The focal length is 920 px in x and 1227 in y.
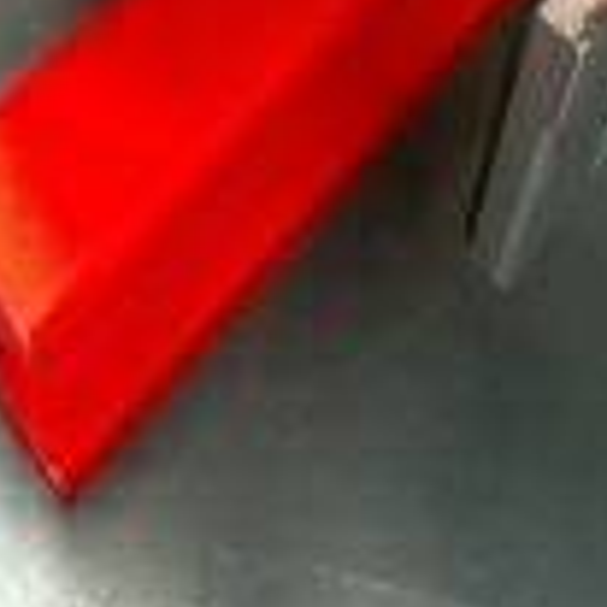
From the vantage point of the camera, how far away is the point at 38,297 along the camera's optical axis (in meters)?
0.097

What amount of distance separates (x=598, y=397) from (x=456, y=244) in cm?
2.7

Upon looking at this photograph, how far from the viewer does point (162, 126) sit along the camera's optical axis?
0.107 meters

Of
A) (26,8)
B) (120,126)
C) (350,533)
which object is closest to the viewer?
(120,126)

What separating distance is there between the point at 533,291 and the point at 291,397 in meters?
0.041

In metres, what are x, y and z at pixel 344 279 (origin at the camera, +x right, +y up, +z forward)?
(0.006, 0.003, 0.146)

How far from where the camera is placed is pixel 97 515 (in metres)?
0.128

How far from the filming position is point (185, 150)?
0.106 m

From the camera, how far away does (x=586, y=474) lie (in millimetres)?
139

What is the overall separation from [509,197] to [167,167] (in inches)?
2.15

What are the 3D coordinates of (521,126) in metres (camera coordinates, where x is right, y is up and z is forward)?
(0.030, 0.018, 0.126)

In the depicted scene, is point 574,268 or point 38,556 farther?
point 574,268

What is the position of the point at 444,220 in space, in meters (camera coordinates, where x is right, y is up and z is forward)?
(0.023, 0.010, 0.152)

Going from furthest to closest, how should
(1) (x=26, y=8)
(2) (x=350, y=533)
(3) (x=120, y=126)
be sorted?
(1) (x=26, y=8) → (2) (x=350, y=533) → (3) (x=120, y=126)

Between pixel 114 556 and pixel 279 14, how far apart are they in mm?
59

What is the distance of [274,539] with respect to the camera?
130 mm

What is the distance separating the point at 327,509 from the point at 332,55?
4.8cm

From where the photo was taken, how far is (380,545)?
0.431 feet

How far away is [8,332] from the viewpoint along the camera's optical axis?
99 millimetres

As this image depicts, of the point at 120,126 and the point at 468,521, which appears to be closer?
the point at 120,126

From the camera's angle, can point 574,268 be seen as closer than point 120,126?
No

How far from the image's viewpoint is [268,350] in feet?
0.460

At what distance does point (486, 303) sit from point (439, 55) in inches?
1.29
